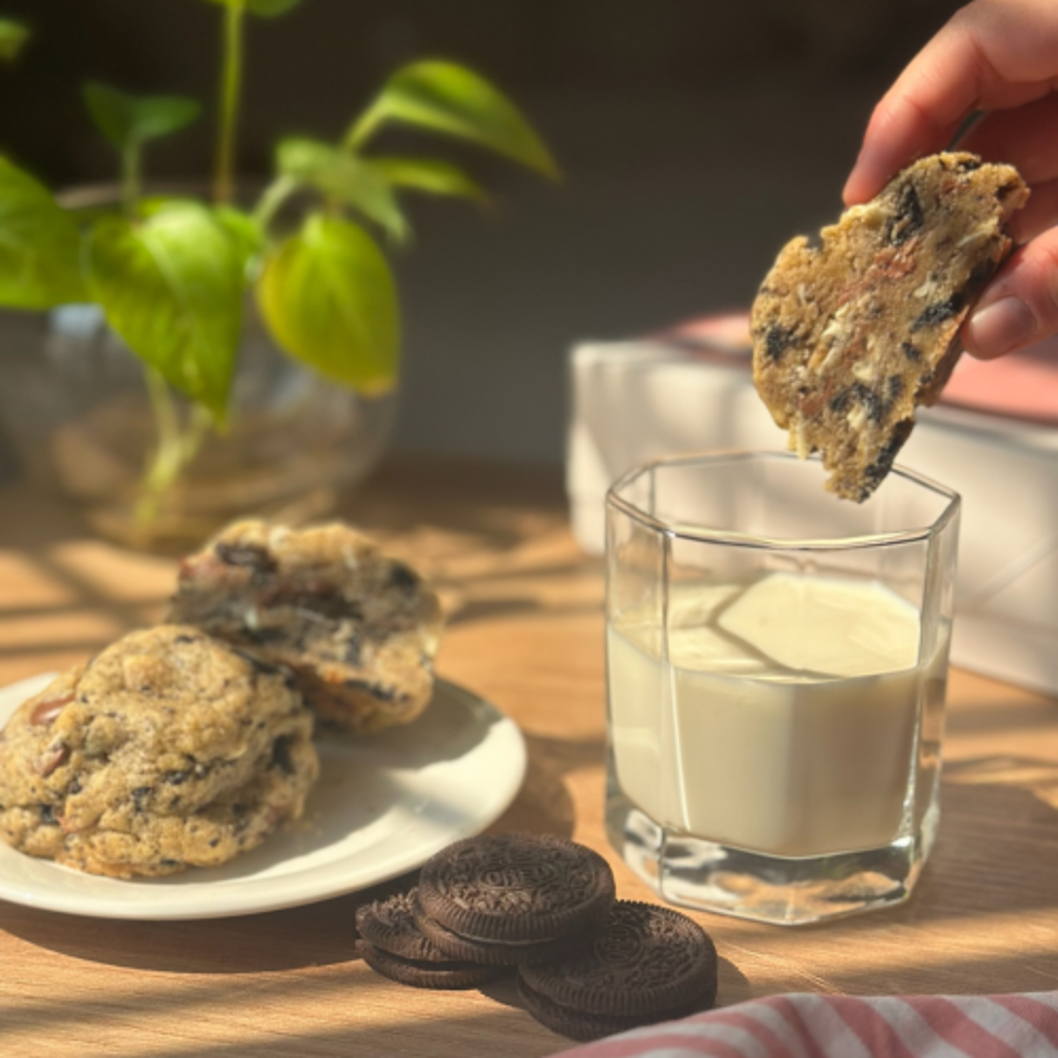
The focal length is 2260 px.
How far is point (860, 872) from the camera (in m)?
0.569
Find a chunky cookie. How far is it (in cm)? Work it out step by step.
Position in the image: (879, 312)
Endpoints: (798, 451), (972, 155)
Apparent size = sqrt((972 - 798)^2 + (451 - 155)^2) = 343 px
True size ≈ 8.1 cm
Distance from the camera = focal length * true size / apparent size = 2260 * 8.1 / 343 = 53.4 cm
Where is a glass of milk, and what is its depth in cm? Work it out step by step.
Position in the image: (777, 682)
Endpoints: (769, 453), (786, 923)
Apparent size = sqrt((786 - 769)^2 + (923 - 453)^2) = 470 px
True size ≈ 11.8 cm
Distance from the camera = focal length * true size / apparent size = 2260 * 11.8 / 470 = 56.7 cm
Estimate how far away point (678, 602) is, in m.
0.577
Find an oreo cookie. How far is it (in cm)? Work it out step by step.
Position in the image: (625, 974)
Endpoints: (525, 1001), (714, 949)
Apparent size = sqrt((714 - 525)^2 + (1001 - 949)^2) = 196 px
True size ≈ 4.4 cm
Distance from the camera = focal length * true size / apparent size = 2260 * 4.4 / 196 = 50.7 cm
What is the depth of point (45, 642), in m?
0.748
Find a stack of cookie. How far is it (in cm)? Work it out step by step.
Position in the image: (542, 936)
Endpoints: (365, 906), (716, 974)
Apparent size = sqrt((716 - 365)^2 + (974 - 906)^2) = 358 px
True size ≈ 8.2 cm
Distance from the camera = focal length * true size / apparent size = 2260 * 8.2 / 358 = 51.8 cm
